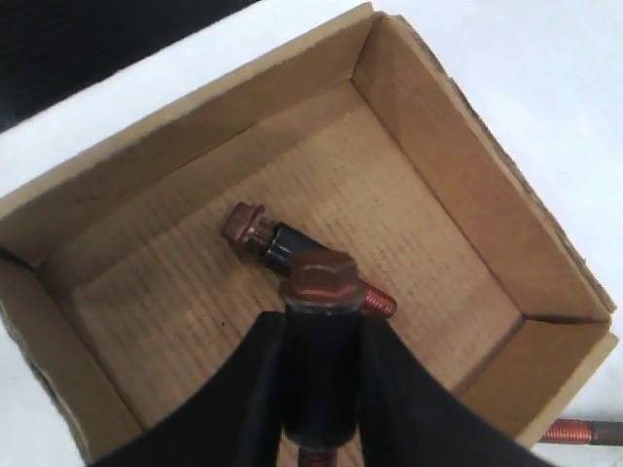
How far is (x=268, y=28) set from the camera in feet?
0.72

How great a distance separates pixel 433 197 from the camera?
22.0cm

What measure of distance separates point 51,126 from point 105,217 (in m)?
0.04

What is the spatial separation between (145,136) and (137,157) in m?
0.01

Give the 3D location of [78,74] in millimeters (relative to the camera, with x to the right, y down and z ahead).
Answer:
(-93, -55, 193)

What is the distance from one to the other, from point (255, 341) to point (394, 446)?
1.39 inches

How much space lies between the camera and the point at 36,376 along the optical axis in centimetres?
13.7

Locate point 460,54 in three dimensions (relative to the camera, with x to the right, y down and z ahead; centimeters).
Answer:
(7.6, -8.1, 24.7)

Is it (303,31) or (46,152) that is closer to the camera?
(46,152)

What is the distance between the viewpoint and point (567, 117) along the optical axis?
25.7 cm

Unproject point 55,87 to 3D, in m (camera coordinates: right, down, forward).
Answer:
(-0.100, -0.049, 0.190)

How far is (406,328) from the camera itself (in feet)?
0.68

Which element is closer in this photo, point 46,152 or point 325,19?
point 46,152

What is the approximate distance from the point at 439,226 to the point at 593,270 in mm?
86

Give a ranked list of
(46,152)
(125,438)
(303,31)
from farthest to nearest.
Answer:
1. (303,31)
2. (46,152)
3. (125,438)

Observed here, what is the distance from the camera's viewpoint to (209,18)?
0.21 meters

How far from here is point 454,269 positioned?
0.712 ft

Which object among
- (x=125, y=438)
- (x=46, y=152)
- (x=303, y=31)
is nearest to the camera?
(x=125, y=438)

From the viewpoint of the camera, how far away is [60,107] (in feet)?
0.61

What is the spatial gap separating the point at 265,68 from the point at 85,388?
120 millimetres

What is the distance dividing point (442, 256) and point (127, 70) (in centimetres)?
15.6

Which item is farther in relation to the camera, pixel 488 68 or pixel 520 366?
pixel 488 68

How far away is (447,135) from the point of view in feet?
0.64
